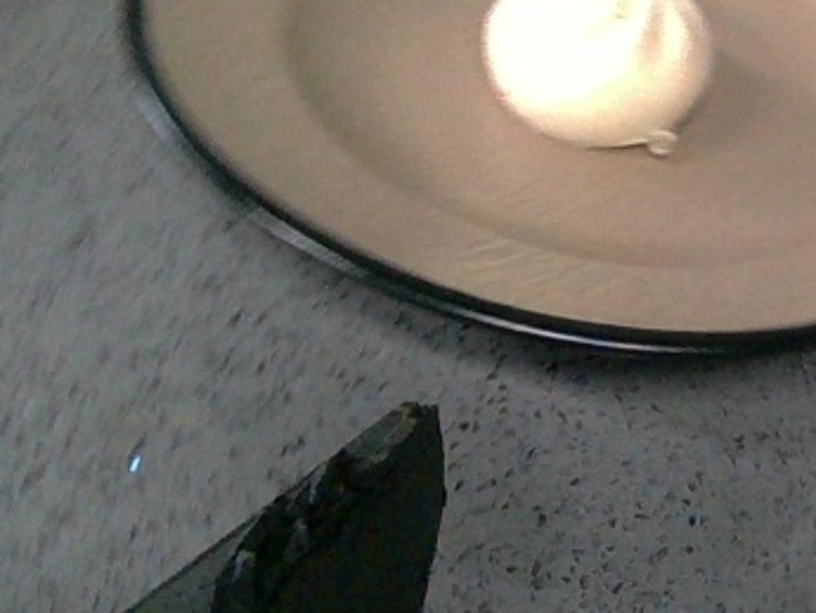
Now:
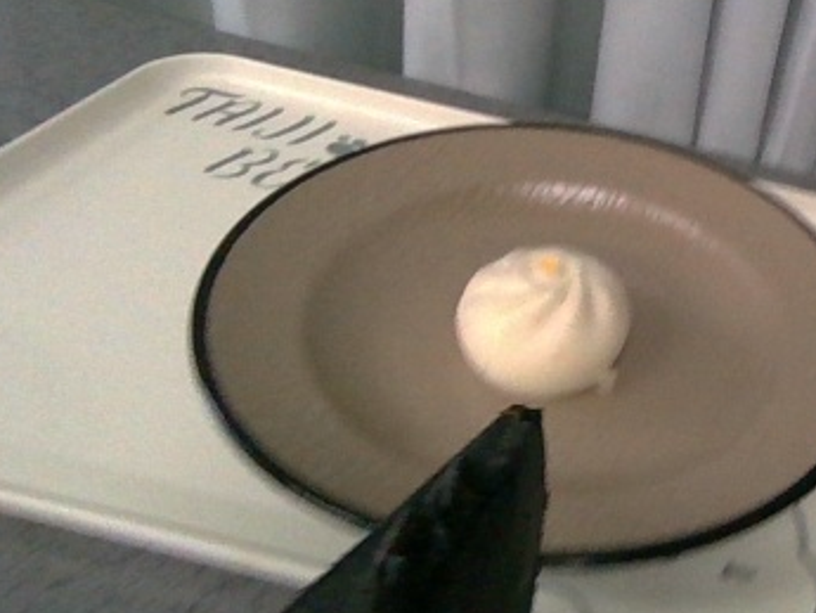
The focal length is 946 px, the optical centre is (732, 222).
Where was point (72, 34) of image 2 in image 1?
out of view
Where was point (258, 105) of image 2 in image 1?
out of view
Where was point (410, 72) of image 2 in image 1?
out of view
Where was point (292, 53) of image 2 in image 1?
out of view
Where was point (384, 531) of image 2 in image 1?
on the gripper
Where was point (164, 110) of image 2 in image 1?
out of view
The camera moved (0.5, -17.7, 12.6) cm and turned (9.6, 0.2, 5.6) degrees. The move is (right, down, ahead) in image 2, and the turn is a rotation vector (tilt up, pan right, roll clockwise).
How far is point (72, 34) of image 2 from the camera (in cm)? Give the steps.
Same point in image 1: out of view, so can't triangulate
Estimated depth ≈ 54.2 cm
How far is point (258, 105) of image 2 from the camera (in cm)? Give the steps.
Same point in image 1: out of view, so can't triangulate
Estimated depth ≈ 50.4 cm
